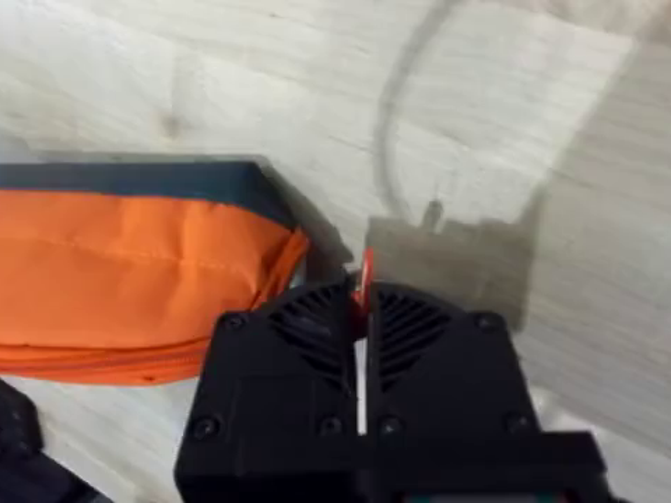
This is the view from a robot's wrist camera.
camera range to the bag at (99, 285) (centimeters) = 21.1
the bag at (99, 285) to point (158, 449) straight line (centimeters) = 22.1
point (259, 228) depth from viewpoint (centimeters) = 21.9
